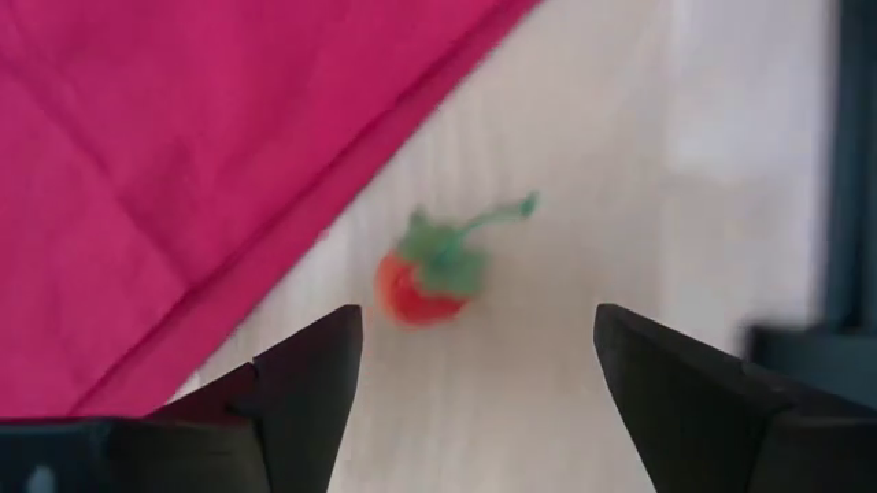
The red cloth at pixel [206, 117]: still ahead of the fingertips after they advance 20 mm in the direction they face?

Yep

Determine how far the end effector tips are from the small red toy strawberry. Reply in plain English.

The distance from the fingertips to the small red toy strawberry is 30 mm.

What planar nudge makes the fingers point straight at the red cloth? Reply in plain English.

To face the red cloth head-on, the hand should translate 81 mm left and 48 mm up.

